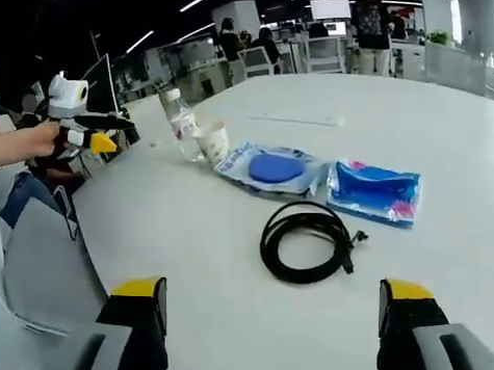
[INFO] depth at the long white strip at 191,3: 143.2in.
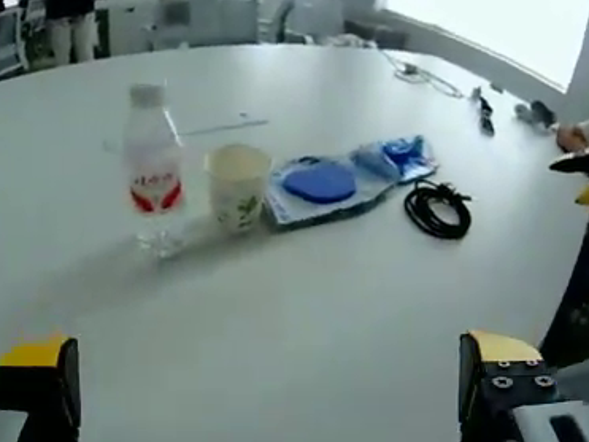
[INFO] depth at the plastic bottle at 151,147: 10.1in.
